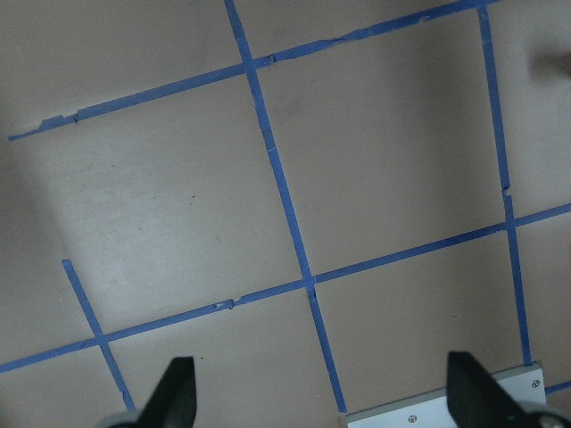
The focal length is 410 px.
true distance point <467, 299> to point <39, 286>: 48.5 centimetres.
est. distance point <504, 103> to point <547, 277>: 21.6 centimetres.
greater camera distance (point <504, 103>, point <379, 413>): Point <379, 413>.
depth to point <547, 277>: 49.0 centimetres.
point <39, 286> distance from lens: 44.8 centimetres.
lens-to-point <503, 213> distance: 46.5 centimetres.
